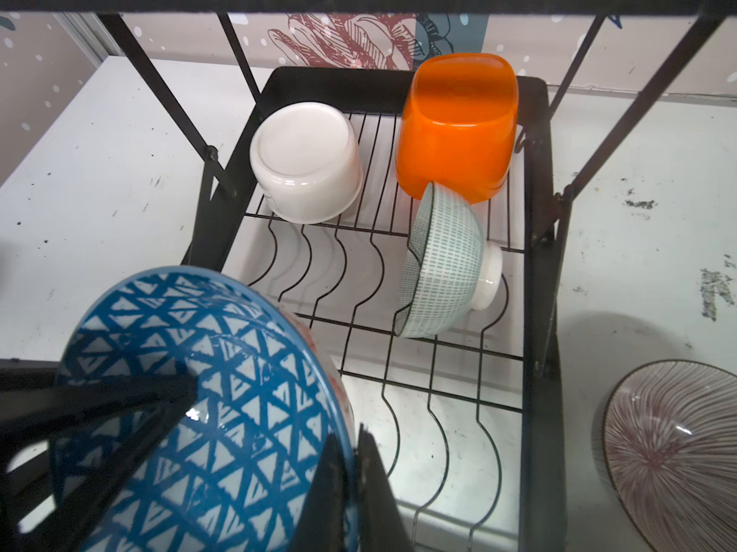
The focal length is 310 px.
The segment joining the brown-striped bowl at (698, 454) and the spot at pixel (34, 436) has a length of 36 centimeters.
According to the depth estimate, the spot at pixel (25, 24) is 43 centimeters from the camera.
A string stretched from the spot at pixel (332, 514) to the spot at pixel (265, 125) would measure 30 centimeters.
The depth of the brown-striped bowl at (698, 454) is 23 centimeters.
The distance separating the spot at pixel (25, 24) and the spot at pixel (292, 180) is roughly 55 centimeters.
